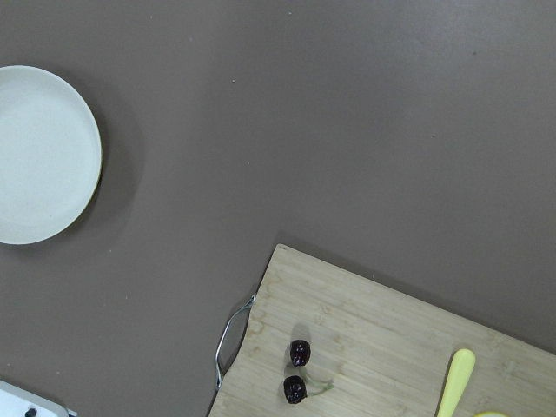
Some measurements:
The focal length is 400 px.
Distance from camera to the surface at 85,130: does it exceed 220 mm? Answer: yep
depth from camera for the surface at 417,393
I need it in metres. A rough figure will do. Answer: 0.42 m
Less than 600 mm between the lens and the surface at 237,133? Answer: yep
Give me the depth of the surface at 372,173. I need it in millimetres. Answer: 431 mm
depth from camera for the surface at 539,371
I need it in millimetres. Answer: 404 mm
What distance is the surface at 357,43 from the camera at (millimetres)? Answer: 429 mm
